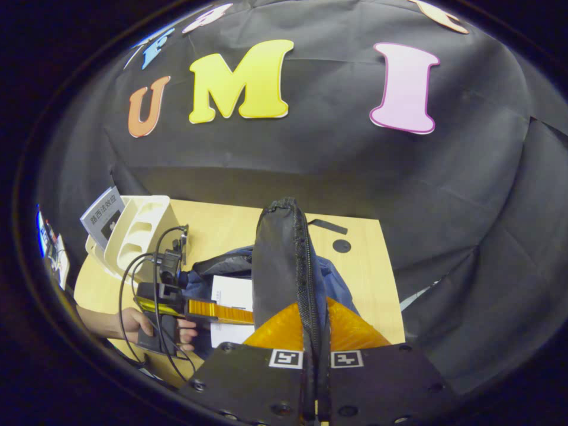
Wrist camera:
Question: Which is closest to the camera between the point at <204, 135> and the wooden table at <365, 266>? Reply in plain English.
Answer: The wooden table at <365, 266> is closest.

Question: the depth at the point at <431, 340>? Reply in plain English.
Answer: 50.0 centimeters from the camera.

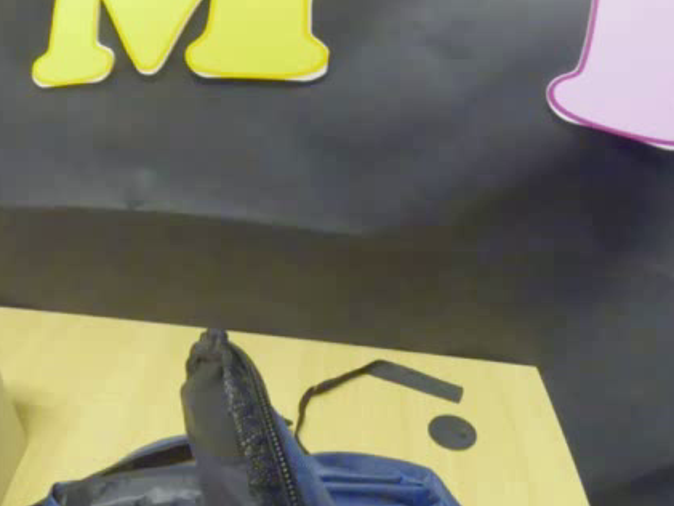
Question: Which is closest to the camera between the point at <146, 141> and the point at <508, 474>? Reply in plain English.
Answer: The point at <508, 474> is closest.

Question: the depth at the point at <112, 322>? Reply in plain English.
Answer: 70.2 centimeters from the camera.

